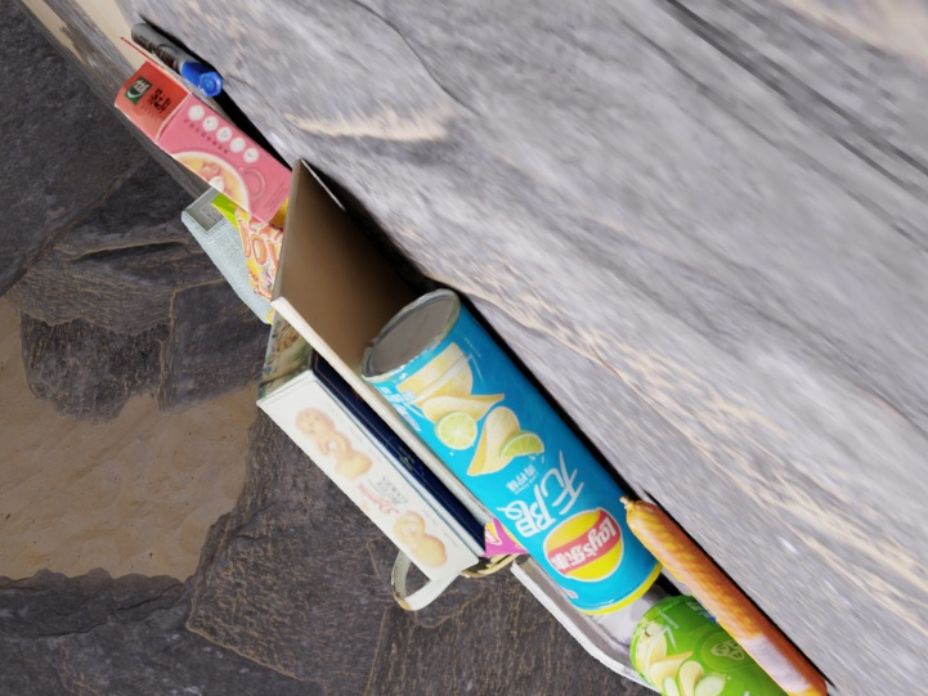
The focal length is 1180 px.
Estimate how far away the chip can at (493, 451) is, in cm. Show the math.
Edge pixels: (393, 316), (647, 592)
True size across the line of sight ~ 21.8 cm
Size in pixels = sqrt((647 - 393)**2 + (592 - 316)**2) = 375 px
Distance = focal length * true size / size in pixels = 1180 * 21.8 / 375 = 68.6 cm
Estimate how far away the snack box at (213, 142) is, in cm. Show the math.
Edge pixels: (126, 80), (285, 208)
True size across the line of sight ~ 14.5 cm
Size in pixels = sqrt((285 - 126)**2 + (208 - 80)**2) = 204 px
Distance = focal length * true size / size in pixels = 1180 * 14.5 / 204 = 83.9 cm
